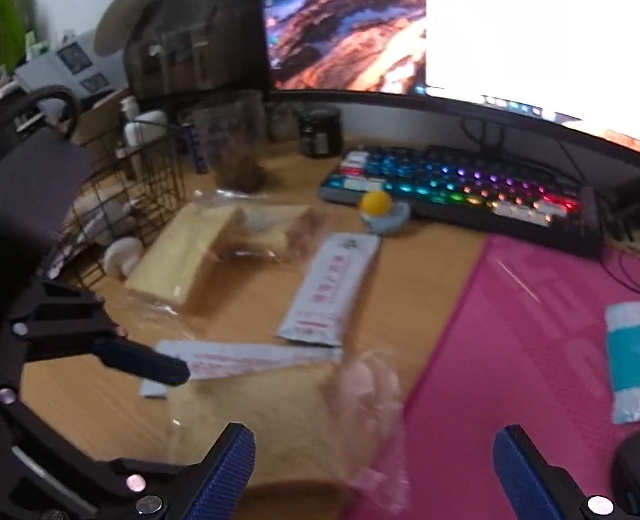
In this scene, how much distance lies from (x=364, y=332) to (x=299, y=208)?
16.6 cm

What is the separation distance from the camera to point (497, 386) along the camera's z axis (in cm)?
21.0

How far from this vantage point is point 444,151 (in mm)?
522

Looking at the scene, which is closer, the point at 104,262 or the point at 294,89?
the point at 104,262

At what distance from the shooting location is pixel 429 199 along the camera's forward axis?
370 mm

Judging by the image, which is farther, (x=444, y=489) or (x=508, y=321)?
(x=508, y=321)

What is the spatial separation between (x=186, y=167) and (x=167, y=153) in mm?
41

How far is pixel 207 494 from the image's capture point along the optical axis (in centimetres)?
7.4

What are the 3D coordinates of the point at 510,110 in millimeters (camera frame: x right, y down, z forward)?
(186, -162, 326)

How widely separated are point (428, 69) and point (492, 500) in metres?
0.388

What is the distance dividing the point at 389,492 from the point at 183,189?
48.2cm

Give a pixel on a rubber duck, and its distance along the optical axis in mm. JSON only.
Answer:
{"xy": [381, 211], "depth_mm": 348}

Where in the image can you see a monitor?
[495,8]

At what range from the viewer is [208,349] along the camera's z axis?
26.1cm

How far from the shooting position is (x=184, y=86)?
0.554 meters

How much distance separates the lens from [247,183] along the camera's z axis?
45.7cm

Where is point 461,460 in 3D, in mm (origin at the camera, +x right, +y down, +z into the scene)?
(78, 112, 176)

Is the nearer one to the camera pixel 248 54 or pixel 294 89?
pixel 294 89

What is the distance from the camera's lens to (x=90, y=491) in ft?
0.313

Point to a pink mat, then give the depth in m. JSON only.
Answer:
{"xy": [495, 400], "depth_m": 0.203}

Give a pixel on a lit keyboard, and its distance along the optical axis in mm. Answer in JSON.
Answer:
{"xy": [470, 189], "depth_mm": 367}
